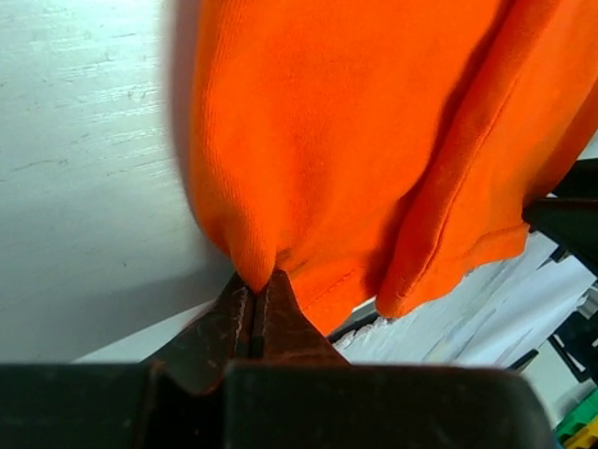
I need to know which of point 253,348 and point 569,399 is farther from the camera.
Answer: point 569,399
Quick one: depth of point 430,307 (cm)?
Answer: 29.7
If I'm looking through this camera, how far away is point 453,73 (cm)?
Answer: 14.0
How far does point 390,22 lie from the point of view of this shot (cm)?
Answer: 11.2
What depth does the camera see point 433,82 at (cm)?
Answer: 13.7
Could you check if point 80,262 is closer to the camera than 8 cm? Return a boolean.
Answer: false
